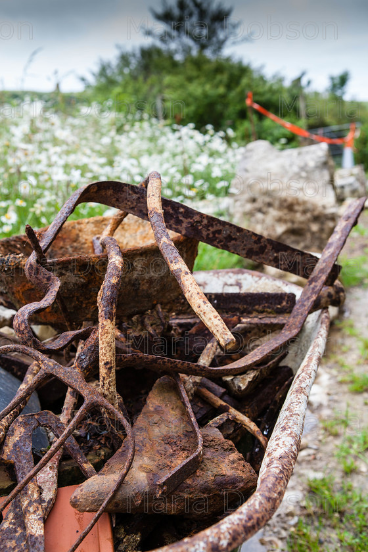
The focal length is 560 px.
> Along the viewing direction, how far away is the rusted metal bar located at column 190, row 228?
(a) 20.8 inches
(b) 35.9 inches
b
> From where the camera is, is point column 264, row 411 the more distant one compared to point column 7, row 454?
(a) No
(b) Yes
b
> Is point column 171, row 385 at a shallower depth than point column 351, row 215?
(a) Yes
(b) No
a
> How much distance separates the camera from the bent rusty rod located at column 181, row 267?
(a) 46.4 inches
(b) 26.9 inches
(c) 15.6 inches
b
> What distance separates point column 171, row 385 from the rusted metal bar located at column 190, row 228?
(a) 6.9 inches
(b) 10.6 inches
b
